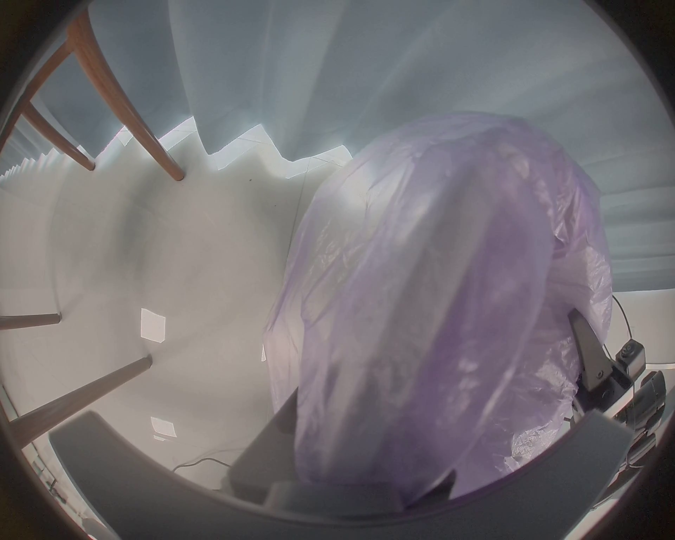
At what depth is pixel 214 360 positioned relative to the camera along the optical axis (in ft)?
1.204

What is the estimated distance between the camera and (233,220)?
1.182 ft

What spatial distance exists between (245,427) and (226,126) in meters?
0.735

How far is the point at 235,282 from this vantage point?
370mm

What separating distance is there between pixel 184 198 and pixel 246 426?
59.8 centimetres

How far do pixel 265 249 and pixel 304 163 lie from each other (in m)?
0.239

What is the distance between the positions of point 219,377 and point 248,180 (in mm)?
486

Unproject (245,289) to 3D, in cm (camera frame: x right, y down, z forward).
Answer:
(-20.3, 4.1, 37.9)

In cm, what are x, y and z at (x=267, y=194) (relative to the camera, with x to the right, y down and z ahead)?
(-16.0, -17.4, 38.6)

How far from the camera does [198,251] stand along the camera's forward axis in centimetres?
33.5

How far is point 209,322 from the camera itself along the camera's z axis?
35.7cm

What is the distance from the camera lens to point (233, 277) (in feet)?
1.204

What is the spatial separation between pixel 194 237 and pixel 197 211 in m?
0.058

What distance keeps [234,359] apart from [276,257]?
271 millimetres

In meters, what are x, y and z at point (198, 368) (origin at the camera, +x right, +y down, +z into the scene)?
(-0.345, 0.243, 0.353)

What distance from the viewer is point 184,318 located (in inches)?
13.12

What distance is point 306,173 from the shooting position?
0.422m

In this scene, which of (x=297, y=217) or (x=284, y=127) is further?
(x=297, y=217)

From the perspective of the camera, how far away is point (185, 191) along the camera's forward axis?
31.6cm

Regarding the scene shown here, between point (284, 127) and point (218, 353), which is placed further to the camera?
point (218, 353)
